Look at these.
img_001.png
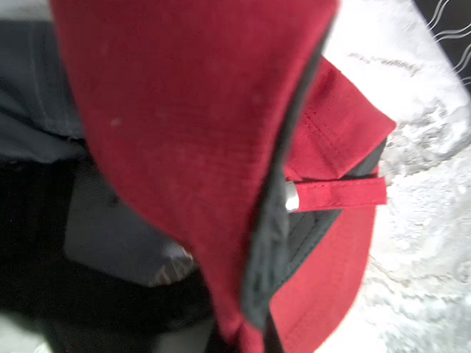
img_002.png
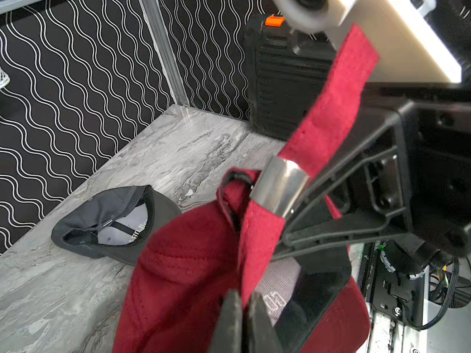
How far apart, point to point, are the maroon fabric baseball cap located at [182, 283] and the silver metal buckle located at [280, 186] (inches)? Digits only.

3.0

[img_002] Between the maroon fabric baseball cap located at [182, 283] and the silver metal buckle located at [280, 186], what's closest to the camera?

silver metal buckle

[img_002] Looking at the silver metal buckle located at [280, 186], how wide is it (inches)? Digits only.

0.7

